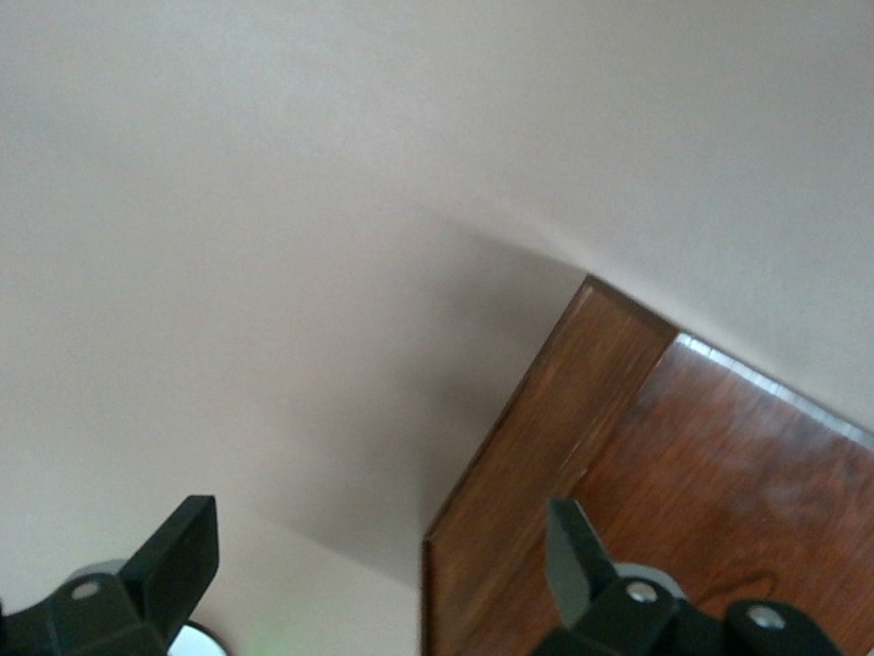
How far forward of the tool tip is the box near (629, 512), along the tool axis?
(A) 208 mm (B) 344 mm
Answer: (A)
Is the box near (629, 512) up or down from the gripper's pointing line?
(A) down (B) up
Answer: (A)
